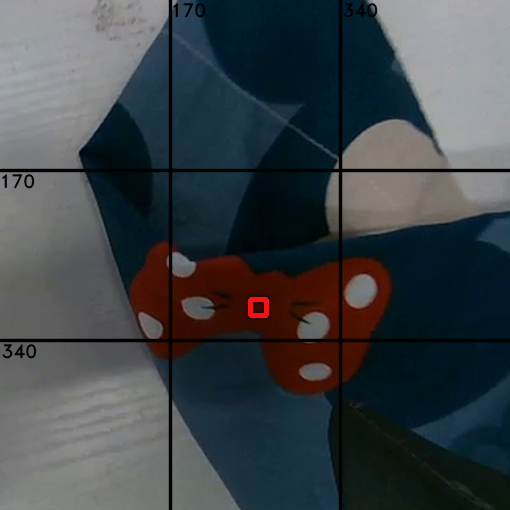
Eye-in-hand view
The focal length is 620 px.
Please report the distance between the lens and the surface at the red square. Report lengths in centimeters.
approximately 18.8 cm
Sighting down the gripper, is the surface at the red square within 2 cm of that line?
no
